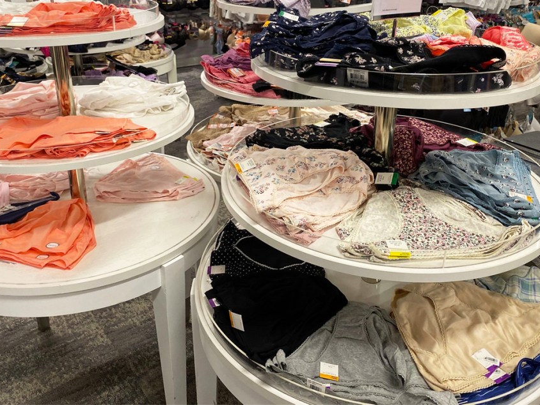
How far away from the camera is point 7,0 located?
2522 millimetres

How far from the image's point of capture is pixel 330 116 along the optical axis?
214 centimetres

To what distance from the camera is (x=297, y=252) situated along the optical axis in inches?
46.7

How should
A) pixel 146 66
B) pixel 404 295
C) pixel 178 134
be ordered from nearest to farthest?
pixel 404 295 < pixel 178 134 < pixel 146 66

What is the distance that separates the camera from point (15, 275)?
1.45m

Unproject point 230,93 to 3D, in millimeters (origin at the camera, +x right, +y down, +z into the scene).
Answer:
(-185, -511, 2375)

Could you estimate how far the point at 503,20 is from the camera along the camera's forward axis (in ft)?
14.5

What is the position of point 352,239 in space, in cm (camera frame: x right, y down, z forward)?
(20, 9, 122)

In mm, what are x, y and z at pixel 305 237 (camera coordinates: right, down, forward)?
(83, 81, 1199)

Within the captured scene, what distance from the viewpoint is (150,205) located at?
1907 millimetres

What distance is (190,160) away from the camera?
2.44 m

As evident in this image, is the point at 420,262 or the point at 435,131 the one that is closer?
the point at 420,262

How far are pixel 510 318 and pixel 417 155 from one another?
20.9 inches

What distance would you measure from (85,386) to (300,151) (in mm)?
1289

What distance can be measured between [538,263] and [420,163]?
1.53 ft

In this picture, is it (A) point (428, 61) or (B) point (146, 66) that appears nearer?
(A) point (428, 61)

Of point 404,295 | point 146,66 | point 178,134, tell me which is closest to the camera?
point 404,295

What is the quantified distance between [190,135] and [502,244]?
1.76m

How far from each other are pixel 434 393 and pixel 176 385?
926 millimetres

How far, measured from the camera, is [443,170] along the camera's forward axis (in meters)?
1.40

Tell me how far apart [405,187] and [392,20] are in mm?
899

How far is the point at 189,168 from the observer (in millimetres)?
2220

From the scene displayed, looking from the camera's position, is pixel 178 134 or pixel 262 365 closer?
pixel 262 365
